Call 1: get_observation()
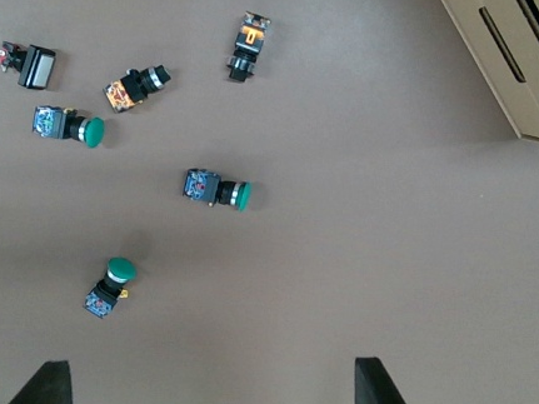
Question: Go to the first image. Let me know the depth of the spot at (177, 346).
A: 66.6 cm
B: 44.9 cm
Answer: A: 66.6 cm

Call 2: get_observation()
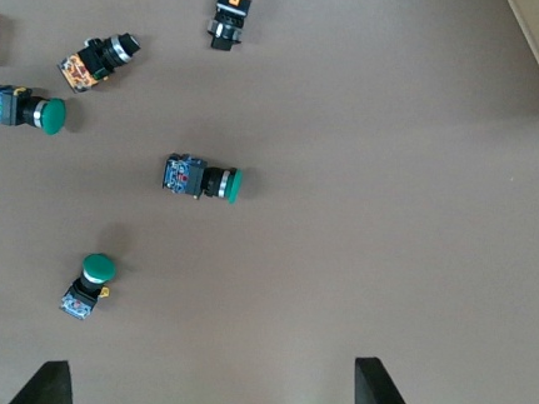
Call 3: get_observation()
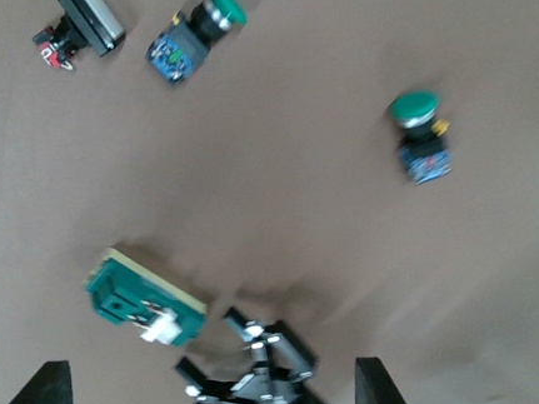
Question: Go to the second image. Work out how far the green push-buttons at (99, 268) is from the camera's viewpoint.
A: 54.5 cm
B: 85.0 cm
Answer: A: 54.5 cm

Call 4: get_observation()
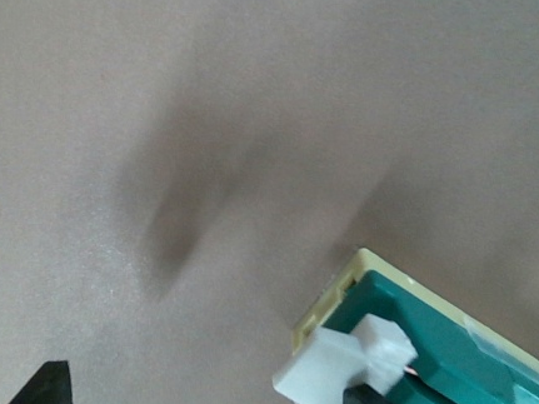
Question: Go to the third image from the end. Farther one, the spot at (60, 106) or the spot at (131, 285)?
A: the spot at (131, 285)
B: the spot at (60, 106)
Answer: A: the spot at (131, 285)

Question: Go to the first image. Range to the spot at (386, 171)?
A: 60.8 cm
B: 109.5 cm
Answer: A: 60.8 cm

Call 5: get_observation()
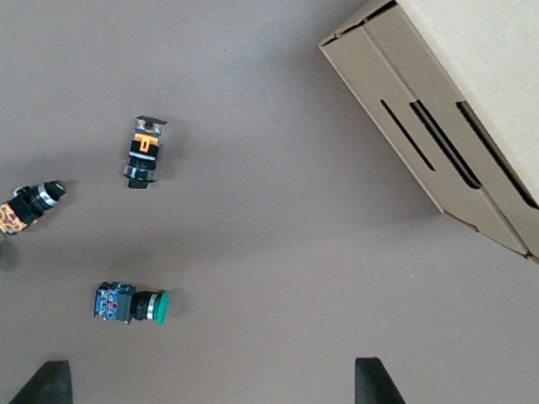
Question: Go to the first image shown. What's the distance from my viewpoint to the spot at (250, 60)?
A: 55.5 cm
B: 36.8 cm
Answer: A: 55.5 cm

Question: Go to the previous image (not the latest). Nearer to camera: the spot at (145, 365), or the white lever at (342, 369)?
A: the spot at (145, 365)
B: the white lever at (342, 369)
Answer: B: the white lever at (342, 369)

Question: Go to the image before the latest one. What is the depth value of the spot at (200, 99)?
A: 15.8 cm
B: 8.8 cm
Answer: A: 15.8 cm

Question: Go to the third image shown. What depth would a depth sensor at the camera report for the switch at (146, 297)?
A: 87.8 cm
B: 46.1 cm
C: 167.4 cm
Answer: B: 46.1 cm

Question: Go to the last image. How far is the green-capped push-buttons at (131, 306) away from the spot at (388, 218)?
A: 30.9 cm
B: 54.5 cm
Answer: A: 30.9 cm

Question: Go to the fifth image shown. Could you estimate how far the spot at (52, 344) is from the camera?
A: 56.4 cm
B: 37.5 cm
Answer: A: 56.4 cm

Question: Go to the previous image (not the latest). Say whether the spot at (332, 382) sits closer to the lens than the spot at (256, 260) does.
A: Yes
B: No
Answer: A: Yes

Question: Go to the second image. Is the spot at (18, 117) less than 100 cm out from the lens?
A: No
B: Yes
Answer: B: Yes

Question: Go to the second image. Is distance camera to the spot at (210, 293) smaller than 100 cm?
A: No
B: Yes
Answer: B: Yes

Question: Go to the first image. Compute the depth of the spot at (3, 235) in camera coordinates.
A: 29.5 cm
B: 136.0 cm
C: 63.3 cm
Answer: C: 63.3 cm

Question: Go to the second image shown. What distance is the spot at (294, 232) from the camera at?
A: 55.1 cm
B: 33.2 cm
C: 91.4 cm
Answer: A: 55.1 cm

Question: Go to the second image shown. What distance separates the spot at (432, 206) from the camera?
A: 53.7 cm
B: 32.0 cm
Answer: A: 53.7 cm

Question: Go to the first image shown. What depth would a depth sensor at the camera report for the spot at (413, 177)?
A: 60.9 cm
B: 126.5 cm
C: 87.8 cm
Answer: A: 60.9 cm

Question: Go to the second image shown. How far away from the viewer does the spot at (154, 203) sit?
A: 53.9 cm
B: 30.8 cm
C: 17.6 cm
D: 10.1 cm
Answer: A: 53.9 cm

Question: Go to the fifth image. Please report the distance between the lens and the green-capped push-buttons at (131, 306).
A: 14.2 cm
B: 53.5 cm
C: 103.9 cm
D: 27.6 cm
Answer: B: 53.5 cm

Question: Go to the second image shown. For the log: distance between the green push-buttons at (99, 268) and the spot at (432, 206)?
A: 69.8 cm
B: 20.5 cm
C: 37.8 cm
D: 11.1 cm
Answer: C: 37.8 cm

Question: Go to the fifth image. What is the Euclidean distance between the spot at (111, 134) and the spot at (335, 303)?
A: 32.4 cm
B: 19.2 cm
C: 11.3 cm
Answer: A: 32.4 cm

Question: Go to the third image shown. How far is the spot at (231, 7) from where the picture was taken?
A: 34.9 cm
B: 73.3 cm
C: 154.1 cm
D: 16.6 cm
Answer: A: 34.9 cm

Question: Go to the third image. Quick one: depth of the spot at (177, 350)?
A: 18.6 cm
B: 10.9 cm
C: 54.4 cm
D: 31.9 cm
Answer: C: 54.4 cm

